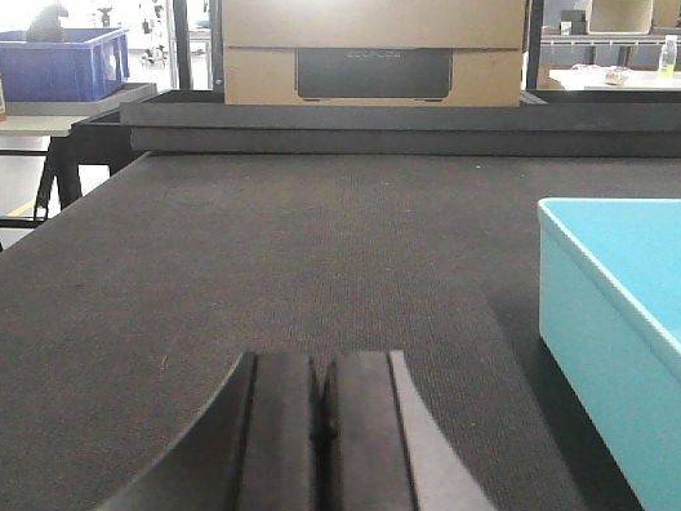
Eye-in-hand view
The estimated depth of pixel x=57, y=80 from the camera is 145.6 cm.
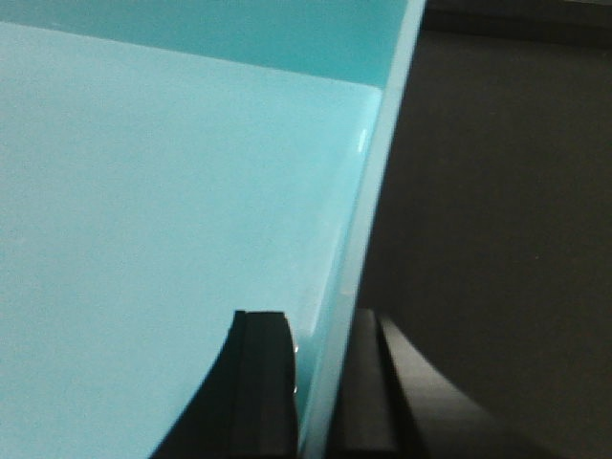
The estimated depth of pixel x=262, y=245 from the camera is 20.1 cm.
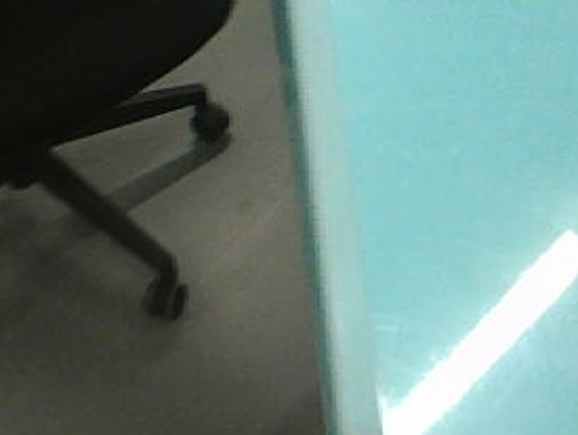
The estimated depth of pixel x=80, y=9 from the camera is 116.8 cm.
